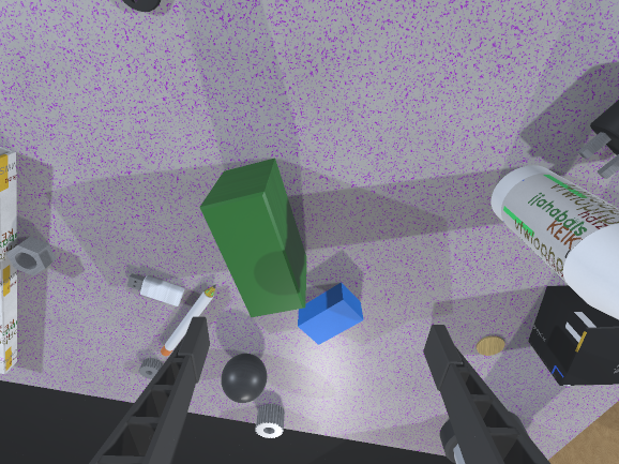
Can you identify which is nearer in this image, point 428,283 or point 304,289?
point 304,289

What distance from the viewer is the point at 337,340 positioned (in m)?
0.318

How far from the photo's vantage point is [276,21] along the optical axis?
189 mm

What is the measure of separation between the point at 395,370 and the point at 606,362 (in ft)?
0.541

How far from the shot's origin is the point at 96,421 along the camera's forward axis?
4.825ft

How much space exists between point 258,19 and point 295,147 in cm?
7.6

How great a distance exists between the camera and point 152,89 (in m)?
0.208

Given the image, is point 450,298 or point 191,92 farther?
point 450,298

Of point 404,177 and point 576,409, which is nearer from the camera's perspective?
point 404,177

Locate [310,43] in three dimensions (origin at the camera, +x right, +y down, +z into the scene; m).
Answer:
(0.000, -0.110, 0.194)

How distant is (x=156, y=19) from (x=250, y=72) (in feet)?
0.192

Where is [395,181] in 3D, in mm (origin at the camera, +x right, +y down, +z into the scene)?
(61, -36, 237)

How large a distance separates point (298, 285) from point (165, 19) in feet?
0.574

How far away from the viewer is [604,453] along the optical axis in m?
0.879

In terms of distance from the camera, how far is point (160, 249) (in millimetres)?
269

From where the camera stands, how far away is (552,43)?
0.635ft

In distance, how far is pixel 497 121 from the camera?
8.49 inches
